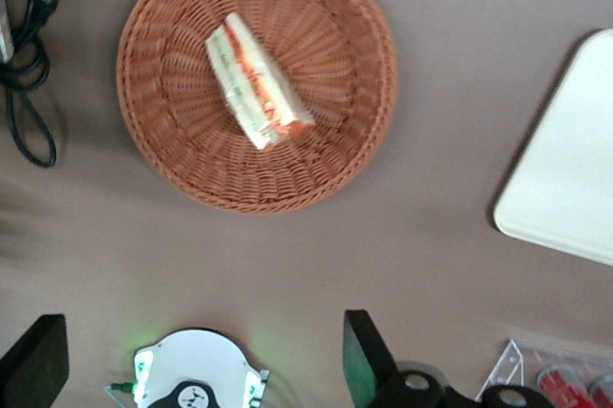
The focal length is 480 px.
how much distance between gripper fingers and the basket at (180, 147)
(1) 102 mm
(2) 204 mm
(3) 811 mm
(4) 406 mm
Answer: (4) 406 mm
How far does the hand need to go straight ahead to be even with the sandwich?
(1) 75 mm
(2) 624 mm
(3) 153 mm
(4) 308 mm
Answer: (4) 308 mm
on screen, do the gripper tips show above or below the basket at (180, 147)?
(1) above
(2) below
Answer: (2) below
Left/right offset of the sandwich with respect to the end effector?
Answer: 4 mm right.
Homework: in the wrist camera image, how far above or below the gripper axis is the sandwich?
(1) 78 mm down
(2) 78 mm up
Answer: (2) 78 mm up
